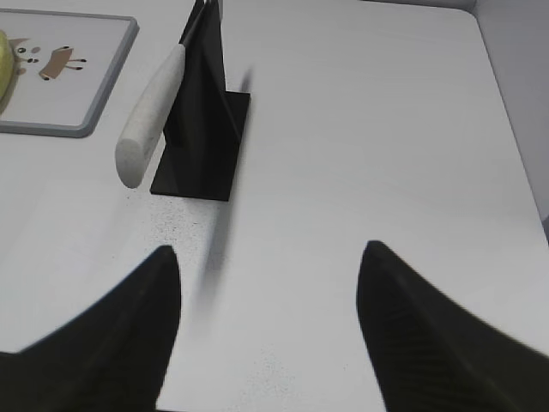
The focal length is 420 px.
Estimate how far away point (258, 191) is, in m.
0.417
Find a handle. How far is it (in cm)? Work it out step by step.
Position in the image: (140, 136)
Edges: (134, 107), (165, 120)
Size in pixels = √((165 - 134)² + (120 - 107)²) = 34 px
True size ≈ 2.1 cm
Depth = focal length × true size / size in pixels = 420 × 2.1 / 34 = 25.9 cm
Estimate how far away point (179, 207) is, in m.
0.406
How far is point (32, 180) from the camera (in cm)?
42.4
